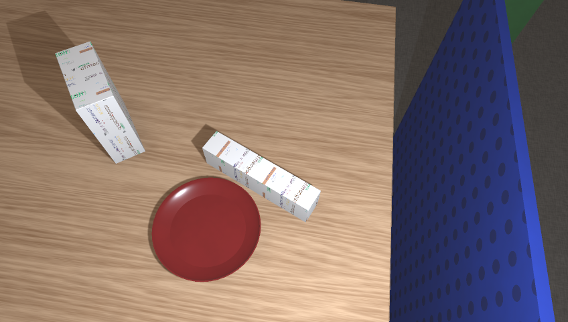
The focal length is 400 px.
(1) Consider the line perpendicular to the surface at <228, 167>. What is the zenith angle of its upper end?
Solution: 89°
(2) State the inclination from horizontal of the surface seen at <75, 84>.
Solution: 0°
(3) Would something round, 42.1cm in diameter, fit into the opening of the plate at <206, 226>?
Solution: No
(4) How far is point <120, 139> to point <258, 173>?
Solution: 27.4cm
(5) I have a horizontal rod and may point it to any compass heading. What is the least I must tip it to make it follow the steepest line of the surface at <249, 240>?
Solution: 27°
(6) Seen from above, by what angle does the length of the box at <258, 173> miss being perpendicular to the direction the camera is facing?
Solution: 32°
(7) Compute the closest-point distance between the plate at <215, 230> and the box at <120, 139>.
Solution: 12.3cm
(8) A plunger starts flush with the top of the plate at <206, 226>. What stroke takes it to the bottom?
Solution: 1.7cm
